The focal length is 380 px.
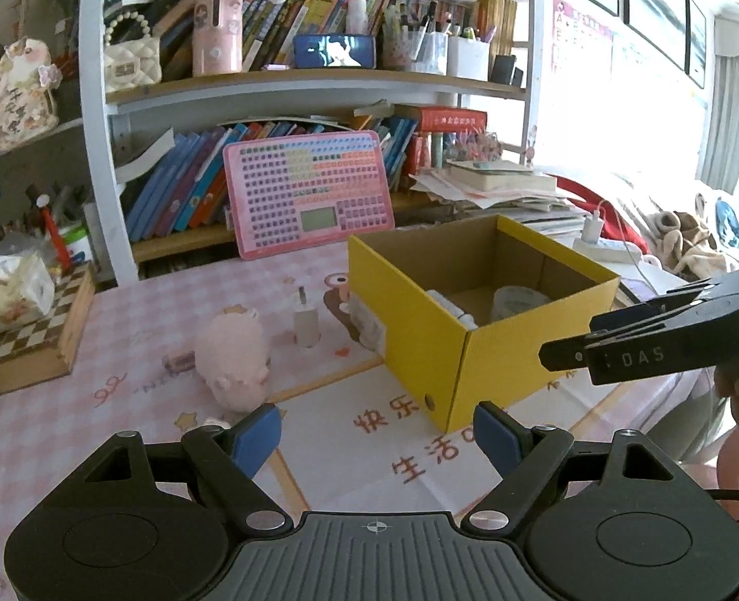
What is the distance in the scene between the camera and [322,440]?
0.326 m

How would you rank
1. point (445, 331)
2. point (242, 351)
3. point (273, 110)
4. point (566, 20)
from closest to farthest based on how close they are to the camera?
point (445, 331)
point (242, 351)
point (273, 110)
point (566, 20)

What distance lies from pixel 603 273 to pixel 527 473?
394mm

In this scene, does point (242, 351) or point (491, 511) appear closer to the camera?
point (491, 511)

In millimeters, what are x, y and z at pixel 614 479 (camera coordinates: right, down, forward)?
(51, 37, 62)

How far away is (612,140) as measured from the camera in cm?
144.0

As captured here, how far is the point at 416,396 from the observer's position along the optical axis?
365 mm

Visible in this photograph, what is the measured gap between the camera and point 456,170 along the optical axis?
0.801m

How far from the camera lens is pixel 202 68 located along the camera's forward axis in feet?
1.633

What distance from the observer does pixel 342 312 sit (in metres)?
0.508

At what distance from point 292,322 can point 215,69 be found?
0.434 m

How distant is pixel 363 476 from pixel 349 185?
56.9 cm

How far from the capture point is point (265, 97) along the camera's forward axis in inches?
30.04

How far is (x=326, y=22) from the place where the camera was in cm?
60.5

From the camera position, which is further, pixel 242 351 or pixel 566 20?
pixel 566 20

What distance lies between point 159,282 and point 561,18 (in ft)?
5.260

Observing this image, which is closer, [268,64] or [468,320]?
[468,320]

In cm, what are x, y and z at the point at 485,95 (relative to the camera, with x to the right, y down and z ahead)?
(30.2, -54.6, 87.3)

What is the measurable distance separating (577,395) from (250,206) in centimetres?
58.7

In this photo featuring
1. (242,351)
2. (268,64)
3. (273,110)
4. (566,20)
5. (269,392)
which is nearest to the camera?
(242,351)

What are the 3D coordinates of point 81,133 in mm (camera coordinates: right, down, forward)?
(-657, -390, 624)

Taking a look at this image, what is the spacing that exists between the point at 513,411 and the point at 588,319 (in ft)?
0.416

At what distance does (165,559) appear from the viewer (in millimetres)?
44
